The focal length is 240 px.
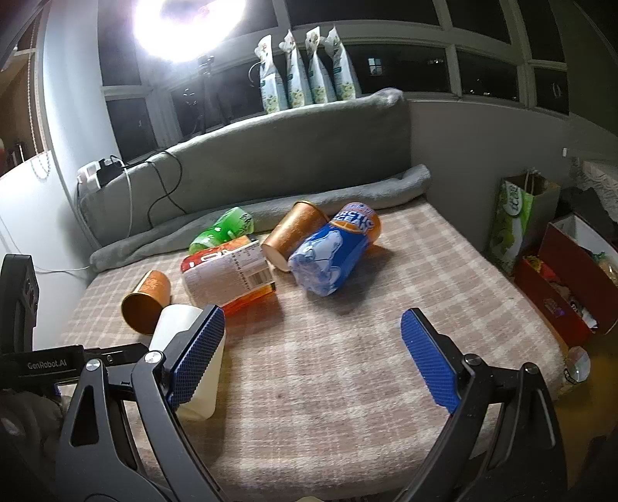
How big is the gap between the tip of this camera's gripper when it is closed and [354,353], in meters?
0.098

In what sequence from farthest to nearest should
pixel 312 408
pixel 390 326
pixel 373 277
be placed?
1. pixel 373 277
2. pixel 390 326
3. pixel 312 408

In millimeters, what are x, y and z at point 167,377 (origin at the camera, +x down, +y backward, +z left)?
(46, -62, 50)

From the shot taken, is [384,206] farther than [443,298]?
Yes

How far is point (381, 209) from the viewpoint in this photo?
39.6 centimetres

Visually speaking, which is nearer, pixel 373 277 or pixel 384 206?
pixel 373 277

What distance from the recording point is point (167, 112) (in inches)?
35.63

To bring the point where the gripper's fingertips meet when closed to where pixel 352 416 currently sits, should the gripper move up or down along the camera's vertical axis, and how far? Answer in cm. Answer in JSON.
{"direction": "down", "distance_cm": 9.7}

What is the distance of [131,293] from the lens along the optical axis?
226 mm

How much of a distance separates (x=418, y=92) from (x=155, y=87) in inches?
53.28

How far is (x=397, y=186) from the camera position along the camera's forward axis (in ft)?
1.243

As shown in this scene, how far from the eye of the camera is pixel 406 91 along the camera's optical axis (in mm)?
976

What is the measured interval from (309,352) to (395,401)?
0.303 ft

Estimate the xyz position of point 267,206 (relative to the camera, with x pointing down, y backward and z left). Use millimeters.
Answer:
(-66, -404, 74)

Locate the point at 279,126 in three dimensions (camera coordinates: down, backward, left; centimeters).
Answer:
(-20.4, -37.5, 5.3)

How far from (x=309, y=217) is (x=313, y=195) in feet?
0.350

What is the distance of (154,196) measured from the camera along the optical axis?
0.419m

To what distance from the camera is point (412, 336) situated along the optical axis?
9.8cm

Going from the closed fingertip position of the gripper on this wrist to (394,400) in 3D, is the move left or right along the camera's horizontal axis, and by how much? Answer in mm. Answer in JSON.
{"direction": "right", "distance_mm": 65}

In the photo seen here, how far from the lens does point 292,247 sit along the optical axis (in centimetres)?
29.2

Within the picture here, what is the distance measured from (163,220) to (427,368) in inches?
21.05

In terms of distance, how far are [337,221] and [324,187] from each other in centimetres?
18.3

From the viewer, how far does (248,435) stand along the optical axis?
0.144 meters

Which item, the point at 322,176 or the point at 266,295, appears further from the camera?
the point at 322,176

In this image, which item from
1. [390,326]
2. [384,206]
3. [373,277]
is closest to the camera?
[390,326]

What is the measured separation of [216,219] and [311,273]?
259 mm

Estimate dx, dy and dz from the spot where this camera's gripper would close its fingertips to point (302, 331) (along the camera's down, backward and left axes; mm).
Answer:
(52, -102, 9)
